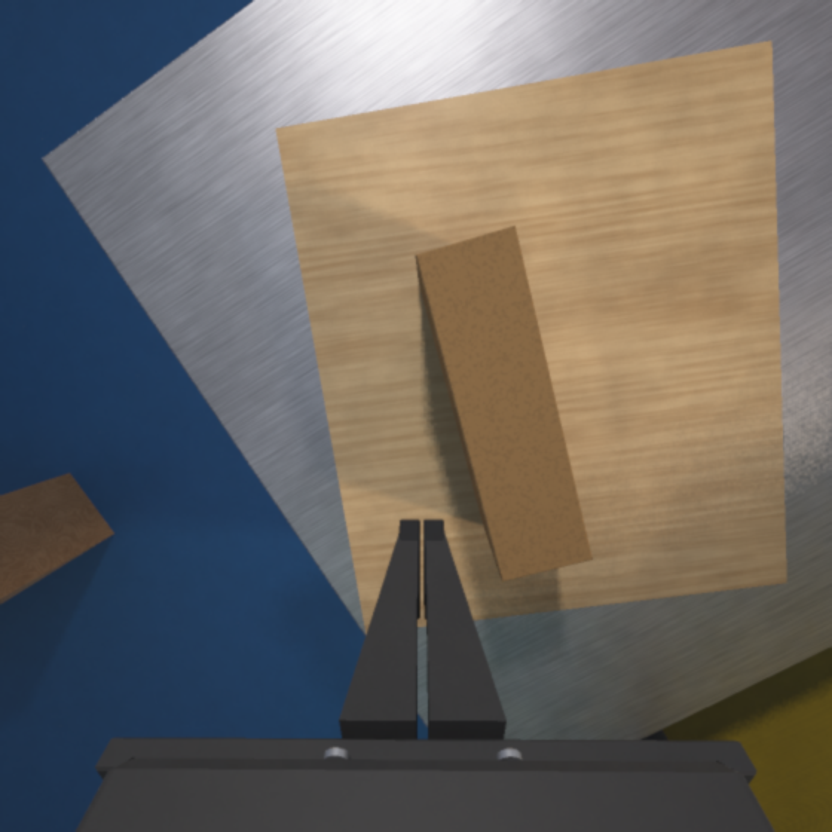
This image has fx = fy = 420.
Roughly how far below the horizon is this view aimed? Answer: ~82°.
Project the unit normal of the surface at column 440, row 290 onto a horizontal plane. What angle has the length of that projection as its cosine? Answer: ~90°.
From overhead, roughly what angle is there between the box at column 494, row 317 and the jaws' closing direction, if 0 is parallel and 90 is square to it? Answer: ~75°.
